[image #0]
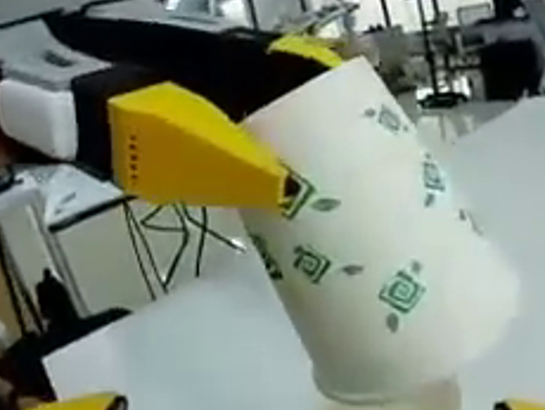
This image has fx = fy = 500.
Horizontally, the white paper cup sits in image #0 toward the right.
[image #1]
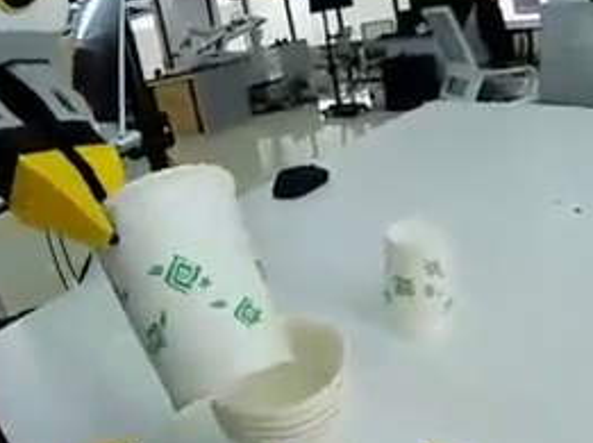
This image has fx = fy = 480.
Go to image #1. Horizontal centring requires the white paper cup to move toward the right.
